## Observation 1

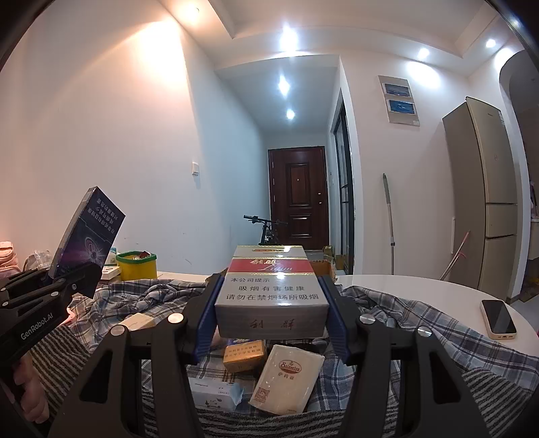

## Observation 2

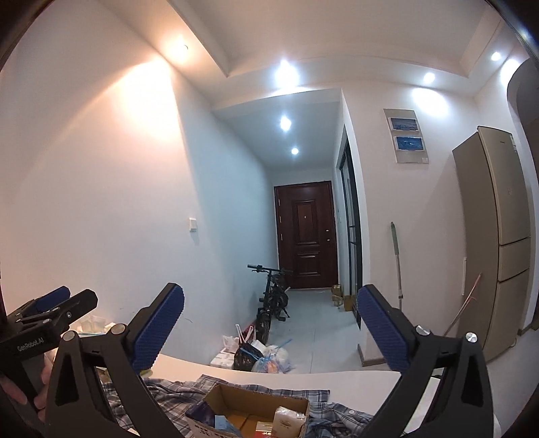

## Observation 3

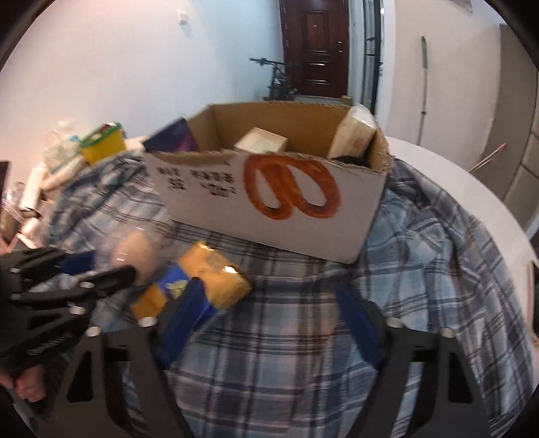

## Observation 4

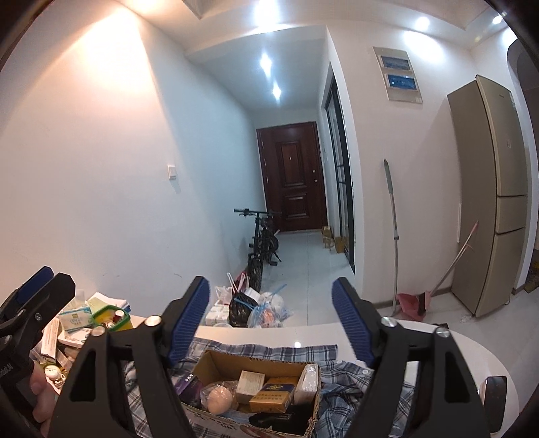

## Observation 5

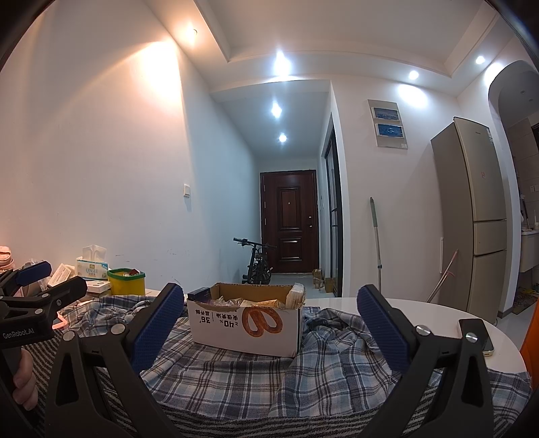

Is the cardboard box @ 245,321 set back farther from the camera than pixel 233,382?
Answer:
Yep
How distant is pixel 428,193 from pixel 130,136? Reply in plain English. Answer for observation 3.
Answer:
approx 104.4 centimeters
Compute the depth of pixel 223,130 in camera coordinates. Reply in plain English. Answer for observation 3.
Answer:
I'd estimate 26.1 centimeters.
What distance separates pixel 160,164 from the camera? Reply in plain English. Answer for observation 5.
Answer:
Looks like 118.0 centimeters.
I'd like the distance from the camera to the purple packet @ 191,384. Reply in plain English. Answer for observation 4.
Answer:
Estimated at 23.7 centimeters.
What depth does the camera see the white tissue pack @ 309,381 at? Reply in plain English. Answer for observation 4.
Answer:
Around 22.8 centimeters.
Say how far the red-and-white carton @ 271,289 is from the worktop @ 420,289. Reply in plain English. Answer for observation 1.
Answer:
approx 51.1 centimeters
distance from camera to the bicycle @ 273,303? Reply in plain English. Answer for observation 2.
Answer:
The camera is 231.7 centimeters from the bicycle @ 273,303.
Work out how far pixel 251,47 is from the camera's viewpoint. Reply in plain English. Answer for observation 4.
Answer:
141.5 centimeters.
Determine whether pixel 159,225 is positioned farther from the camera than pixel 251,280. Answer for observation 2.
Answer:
Nope
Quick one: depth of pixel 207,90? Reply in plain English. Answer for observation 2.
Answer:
Around 151.5 centimeters.
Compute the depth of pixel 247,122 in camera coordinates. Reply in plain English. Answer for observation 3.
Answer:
Around 24.1 centimeters.
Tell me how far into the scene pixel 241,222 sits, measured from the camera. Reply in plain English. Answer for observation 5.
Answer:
300.8 centimeters from the camera.
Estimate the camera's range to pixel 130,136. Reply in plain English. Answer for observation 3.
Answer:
Depth: 72.6 centimeters.
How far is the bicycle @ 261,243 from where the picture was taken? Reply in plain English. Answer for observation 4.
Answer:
Around 236.0 centimeters.
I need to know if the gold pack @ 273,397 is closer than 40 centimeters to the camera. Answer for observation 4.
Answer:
Yep
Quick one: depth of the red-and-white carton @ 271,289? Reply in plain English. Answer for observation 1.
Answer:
About 10.4 centimeters from the camera.
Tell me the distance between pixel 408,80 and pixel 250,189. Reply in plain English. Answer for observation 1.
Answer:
approx 245.7 centimeters
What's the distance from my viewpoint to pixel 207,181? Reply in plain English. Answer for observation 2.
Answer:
Its depth is about 169.8 centimeters.
